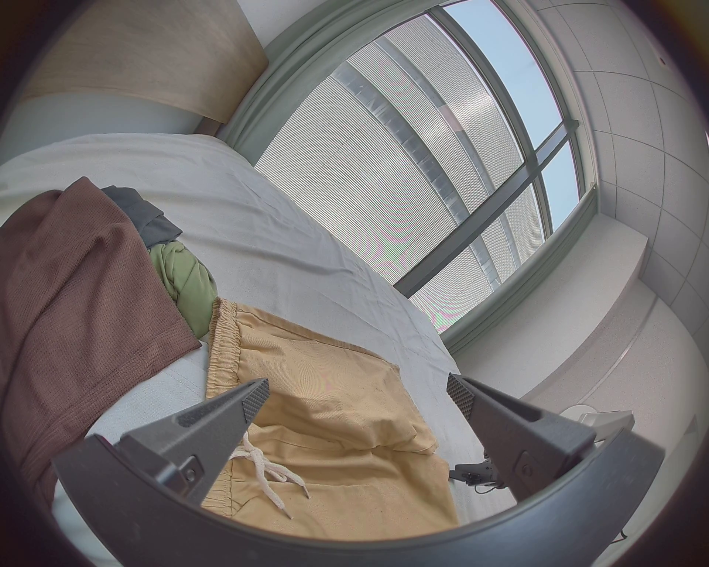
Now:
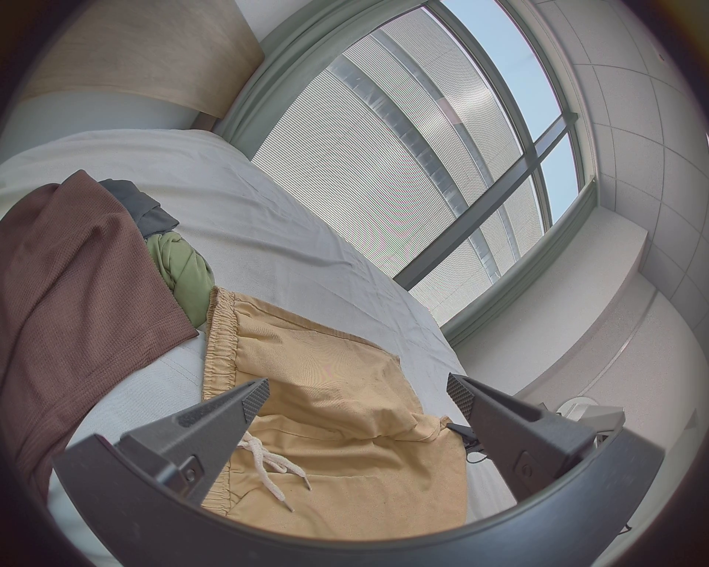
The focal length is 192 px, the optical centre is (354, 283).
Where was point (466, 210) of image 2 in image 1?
[467, 217]
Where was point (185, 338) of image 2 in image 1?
[189, 349]
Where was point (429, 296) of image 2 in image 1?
[429, 303]
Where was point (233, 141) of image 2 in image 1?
[237, 147]
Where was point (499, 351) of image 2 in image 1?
[499, 358]
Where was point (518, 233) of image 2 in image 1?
[519, 240]
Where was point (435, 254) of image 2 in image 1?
[436, 262]
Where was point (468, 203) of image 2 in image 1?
[469, 210]
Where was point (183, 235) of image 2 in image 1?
[186, 244]
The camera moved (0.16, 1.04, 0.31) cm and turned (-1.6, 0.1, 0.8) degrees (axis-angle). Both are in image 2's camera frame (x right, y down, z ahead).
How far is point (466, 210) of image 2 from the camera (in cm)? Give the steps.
In image 1: (467, 217)
Lens distortion: too large to triangulate
Estimated depth ≈ 133.4 cm
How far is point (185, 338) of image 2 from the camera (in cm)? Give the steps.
In image 1: (189, 349)
Lens distortion: too large to triangulate
Estimated depth ≈ 14.5 cm
